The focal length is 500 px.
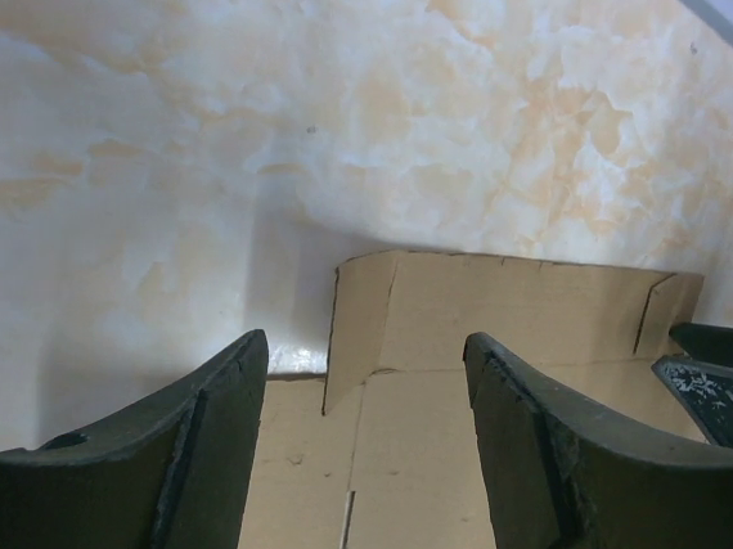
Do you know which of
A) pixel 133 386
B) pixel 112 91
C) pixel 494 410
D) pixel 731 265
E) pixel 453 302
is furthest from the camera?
pixel 731 265

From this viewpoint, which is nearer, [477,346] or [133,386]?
[477,346]

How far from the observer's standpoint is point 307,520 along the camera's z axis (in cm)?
23.8

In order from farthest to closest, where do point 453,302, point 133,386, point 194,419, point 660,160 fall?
point 660,160 > point 453,302 > point 133,386 > point 194,419

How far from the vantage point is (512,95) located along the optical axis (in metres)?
0.24

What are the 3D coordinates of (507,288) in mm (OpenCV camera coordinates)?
(74, 7, 263)

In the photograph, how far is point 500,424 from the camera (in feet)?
0.37

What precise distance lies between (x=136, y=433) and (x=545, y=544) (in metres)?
0.07

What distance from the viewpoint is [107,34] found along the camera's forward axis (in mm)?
161

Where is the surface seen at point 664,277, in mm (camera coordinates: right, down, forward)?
(194, 2, 324)

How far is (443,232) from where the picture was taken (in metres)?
0.24

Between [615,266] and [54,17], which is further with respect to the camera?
[615,266]

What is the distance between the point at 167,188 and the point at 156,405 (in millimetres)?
108

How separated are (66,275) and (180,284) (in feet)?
0.12

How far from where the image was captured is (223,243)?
19.3cm

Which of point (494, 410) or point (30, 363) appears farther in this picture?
point (30, 363)

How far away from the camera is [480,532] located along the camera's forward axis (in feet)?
0.97

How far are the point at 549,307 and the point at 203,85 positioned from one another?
0.21 metres

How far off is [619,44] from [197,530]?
0.29m

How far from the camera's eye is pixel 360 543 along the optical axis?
0.26 meters

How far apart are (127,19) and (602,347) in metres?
0.30

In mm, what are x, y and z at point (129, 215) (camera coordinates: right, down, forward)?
(-83, -21, 176)

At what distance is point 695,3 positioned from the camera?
0.28 meters
